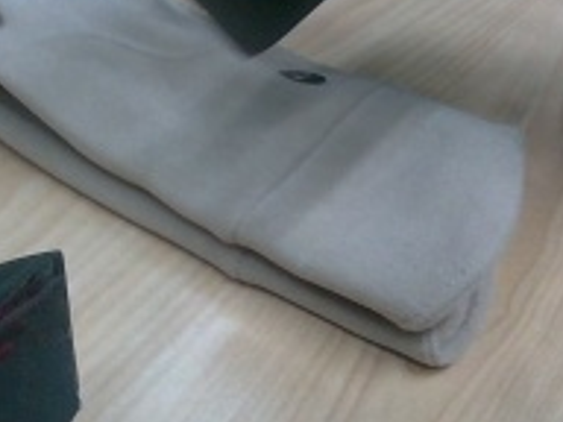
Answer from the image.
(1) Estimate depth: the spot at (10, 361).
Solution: approx. 73 mm
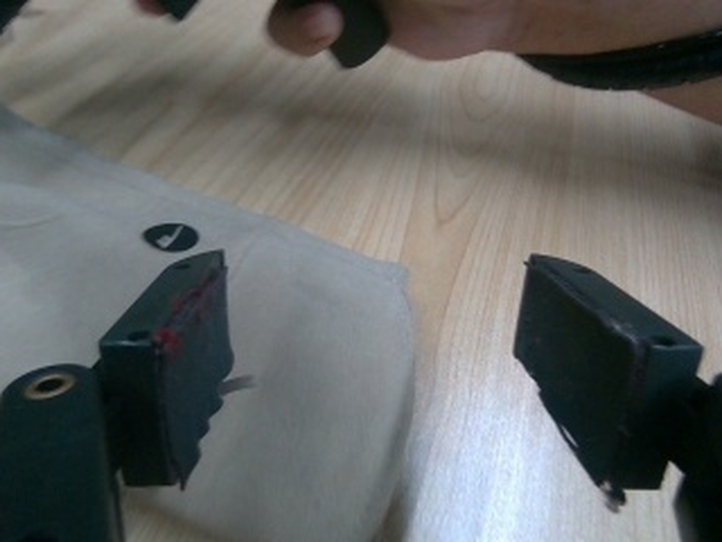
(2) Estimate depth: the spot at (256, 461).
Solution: approx. 101 mm
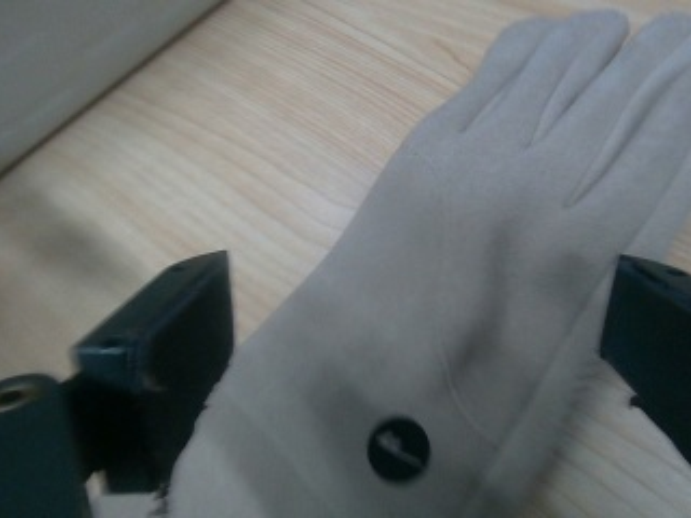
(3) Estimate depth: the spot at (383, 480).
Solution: approx. 122 mm
